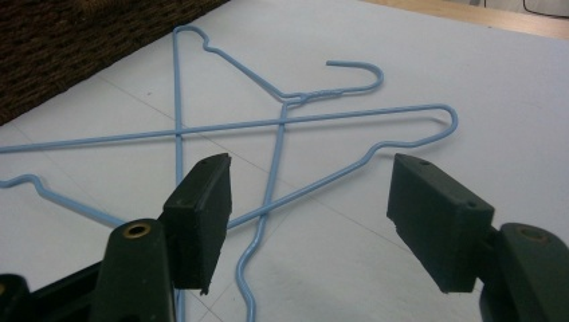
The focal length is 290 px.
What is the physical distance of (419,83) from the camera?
0.27 m

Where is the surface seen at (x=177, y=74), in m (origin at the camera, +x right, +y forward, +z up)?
(-0.113, 0.310, 0.093)

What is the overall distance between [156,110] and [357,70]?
0.655 feet

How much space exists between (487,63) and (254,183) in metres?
0.25

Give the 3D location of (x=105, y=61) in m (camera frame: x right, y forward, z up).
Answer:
(-0.201, 0.326, 0.114)

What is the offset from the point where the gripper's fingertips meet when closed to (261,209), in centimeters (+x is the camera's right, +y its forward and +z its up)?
(-2.4, 8.0, -2.4)

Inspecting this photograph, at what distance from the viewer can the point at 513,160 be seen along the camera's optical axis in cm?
20.5

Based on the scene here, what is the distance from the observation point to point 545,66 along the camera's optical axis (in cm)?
26.8

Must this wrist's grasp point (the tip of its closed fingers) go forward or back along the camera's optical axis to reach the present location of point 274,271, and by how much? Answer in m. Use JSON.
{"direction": "forward", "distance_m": 0.057}

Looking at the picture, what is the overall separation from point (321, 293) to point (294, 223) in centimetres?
4.5

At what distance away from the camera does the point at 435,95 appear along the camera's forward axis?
256 millimetres

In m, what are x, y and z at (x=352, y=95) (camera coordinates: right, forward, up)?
(0.063, 0.265, 0.060)

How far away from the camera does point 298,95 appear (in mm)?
269

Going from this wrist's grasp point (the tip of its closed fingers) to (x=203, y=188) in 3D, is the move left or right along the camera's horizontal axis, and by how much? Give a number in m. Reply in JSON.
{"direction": "left", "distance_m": 0.031}

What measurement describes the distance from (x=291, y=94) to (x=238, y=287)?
17.3 cm

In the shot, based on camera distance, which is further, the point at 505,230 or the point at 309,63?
the point at 309,63

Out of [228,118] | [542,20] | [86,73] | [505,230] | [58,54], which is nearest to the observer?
[505,230]

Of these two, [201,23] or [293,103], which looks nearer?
[293,103]

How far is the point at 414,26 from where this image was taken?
337 mm

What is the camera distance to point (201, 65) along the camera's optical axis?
1.048ft

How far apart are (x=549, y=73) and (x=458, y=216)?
29.1 centimetres

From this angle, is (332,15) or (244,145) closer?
(244,145)

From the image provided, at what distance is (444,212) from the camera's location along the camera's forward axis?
2.94 inches

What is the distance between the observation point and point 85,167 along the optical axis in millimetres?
235

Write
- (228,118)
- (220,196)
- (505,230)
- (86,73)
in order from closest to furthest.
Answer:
1. (505,230)
2. (220,196)
3. (228,118)
4. (86,73)

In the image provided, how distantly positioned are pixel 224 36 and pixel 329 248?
292mm

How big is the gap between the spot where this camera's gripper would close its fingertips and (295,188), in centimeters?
9.3
